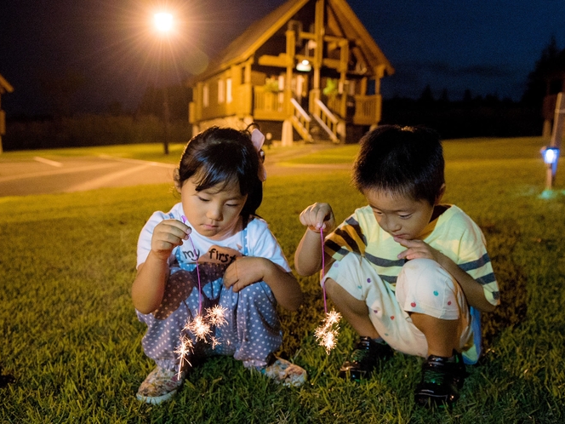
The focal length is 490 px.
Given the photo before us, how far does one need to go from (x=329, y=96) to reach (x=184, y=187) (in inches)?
860

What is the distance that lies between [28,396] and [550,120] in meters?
32.0

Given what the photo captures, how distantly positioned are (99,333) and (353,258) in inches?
59.8

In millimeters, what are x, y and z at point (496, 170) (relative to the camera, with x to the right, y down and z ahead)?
(4865, -939, 10935)

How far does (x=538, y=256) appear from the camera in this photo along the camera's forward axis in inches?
165

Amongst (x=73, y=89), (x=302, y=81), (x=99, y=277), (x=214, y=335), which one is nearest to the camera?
(x=214, y=335)

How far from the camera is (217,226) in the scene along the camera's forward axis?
6.74 ft

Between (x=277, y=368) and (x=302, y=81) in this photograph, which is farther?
(x=302, y=81)

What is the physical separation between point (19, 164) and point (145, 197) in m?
11.2

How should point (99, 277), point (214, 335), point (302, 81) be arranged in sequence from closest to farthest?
point (214, 335)
point (99, 277)
point (302, 81)

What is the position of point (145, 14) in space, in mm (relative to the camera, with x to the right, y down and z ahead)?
(-3971, -5743, 14512)

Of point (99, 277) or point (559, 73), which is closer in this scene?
point (99, 277)

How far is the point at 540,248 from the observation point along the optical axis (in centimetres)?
450

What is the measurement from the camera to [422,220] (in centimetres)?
200

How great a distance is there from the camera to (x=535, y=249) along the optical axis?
4447 mm

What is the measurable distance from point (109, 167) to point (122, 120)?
2169 centimetres

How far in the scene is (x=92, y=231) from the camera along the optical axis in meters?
5.71

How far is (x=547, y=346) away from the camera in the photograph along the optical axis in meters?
2.47

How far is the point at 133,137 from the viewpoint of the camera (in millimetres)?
36313

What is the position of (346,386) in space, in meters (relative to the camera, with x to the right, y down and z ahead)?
(0.28, 0.76, 2.13)

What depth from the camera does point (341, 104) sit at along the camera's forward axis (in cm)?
2320

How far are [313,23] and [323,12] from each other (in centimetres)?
70

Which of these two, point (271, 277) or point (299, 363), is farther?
point (299, 363)
